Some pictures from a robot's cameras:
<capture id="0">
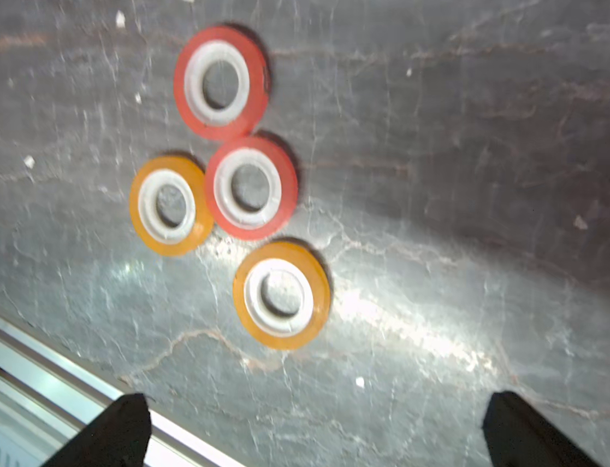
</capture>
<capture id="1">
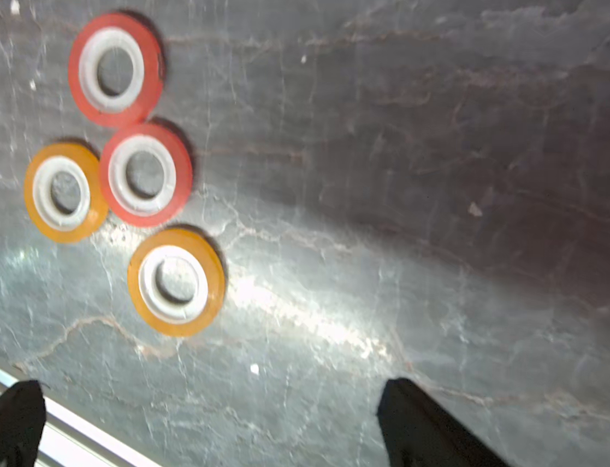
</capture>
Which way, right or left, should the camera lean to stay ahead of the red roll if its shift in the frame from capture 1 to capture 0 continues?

right

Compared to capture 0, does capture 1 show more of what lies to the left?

no

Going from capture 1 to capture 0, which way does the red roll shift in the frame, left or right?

right

